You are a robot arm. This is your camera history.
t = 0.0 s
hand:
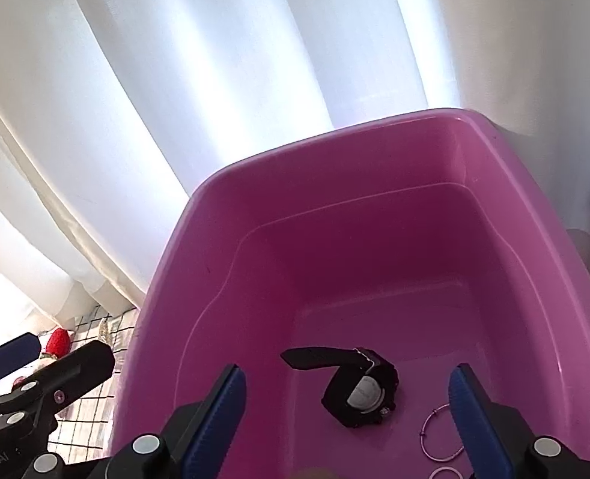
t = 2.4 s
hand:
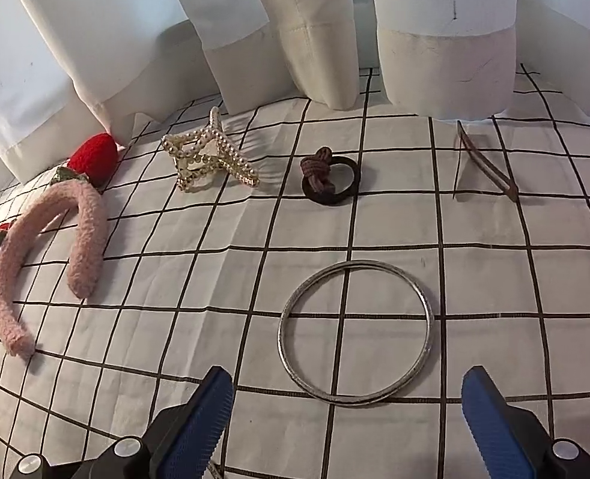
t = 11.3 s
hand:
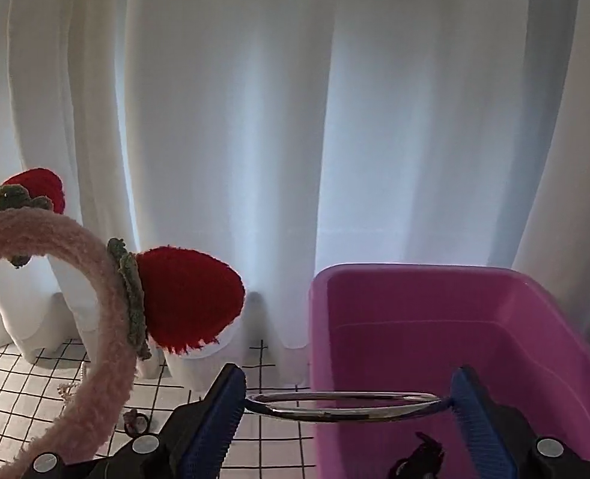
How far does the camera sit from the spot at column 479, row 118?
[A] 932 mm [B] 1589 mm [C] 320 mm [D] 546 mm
C
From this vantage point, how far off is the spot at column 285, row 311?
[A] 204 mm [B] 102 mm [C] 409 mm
C
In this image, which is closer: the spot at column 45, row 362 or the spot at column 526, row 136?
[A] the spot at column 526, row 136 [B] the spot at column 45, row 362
A
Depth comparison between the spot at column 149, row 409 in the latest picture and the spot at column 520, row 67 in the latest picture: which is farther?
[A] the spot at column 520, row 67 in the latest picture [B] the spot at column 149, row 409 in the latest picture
B
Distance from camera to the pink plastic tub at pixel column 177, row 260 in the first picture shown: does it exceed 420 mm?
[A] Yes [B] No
B
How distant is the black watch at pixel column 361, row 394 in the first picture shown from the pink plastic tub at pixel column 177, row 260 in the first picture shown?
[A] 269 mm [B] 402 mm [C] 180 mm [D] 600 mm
C
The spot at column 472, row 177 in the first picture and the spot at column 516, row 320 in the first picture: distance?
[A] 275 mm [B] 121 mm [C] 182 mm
B
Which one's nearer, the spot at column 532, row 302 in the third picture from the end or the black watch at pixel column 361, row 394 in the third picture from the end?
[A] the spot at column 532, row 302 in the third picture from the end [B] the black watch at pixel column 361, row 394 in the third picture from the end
A
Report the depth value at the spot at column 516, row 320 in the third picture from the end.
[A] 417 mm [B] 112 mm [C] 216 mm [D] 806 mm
C
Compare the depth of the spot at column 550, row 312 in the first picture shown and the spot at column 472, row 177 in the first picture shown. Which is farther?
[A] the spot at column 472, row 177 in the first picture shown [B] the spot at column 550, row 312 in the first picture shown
A
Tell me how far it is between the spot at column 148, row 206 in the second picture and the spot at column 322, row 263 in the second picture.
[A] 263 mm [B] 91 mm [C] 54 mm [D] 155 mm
D
